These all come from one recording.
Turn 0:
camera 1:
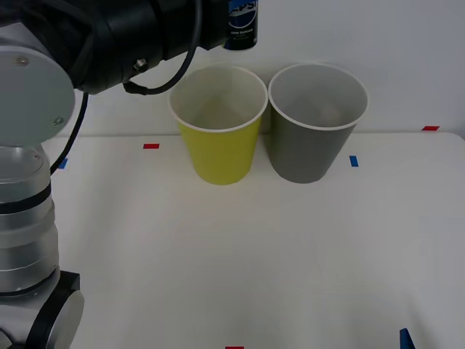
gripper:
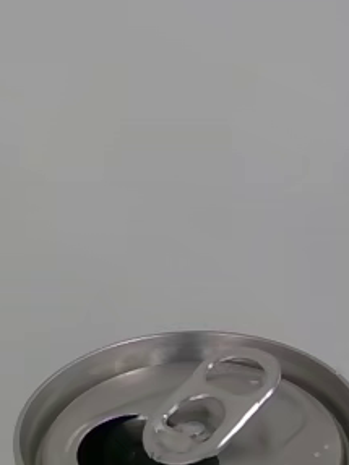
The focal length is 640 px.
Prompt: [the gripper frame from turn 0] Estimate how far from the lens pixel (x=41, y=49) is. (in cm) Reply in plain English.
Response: Relative to the camera, pixel (x=41, y=49) sits at a depth of 29 centimeters.

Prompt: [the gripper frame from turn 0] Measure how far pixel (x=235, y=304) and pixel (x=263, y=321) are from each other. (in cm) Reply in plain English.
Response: The direct distance between pixel (x=235, y=304) and pixel (x=263, y=321) works out to 4 centimeters.

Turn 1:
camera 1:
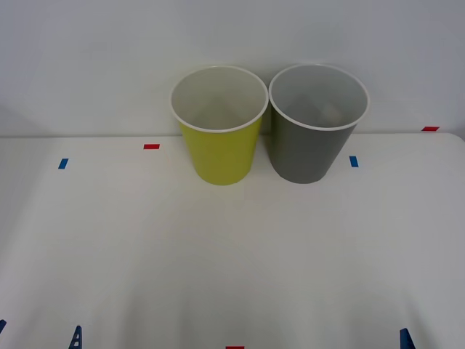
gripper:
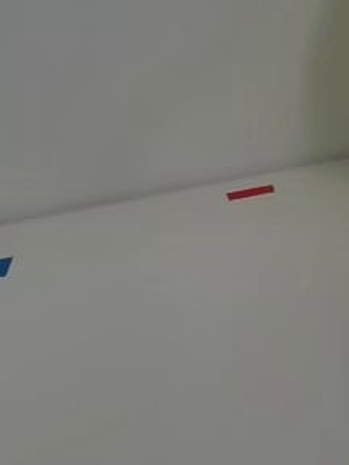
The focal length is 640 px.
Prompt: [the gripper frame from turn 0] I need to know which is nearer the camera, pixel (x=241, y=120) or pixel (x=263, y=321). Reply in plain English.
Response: Comparing pixel (x=241, y=120) and pixel (x=263, y=321), the smaller distance from the camera belongs to pixel (x=241, y=120).

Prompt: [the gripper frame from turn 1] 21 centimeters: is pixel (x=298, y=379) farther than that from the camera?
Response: Yes

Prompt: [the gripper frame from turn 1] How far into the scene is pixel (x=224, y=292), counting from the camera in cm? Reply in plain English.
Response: From the lens, pixel (x=224, y=292) is about 48 centimeters away.

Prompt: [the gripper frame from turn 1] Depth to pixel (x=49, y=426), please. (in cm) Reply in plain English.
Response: The camera's distance to pixel (x=49, y=426) comes out to 38 centimeters.

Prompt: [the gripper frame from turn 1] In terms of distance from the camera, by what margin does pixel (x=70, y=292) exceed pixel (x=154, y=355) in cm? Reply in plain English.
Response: Relative to pixel (x=154, y=355), pixel (x=70, y=292) is further back by 11 centimeters.

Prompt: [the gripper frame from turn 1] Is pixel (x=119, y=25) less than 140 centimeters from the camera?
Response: Yes

